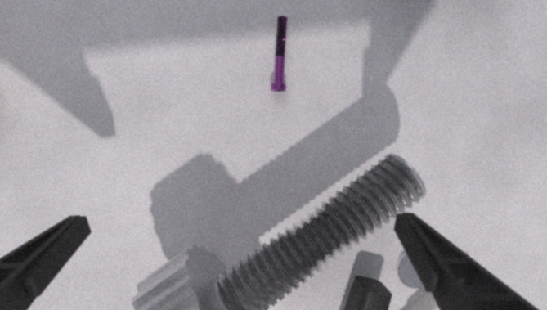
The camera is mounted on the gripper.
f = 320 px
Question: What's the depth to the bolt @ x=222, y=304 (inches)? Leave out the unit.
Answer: 4.0

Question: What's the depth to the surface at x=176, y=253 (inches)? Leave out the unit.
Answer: 5.1

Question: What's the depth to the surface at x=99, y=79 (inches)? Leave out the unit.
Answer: 4.7

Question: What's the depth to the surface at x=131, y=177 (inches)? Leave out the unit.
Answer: 4.9

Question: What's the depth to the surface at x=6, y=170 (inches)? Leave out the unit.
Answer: 4.7

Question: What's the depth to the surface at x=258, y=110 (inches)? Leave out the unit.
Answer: 5.0

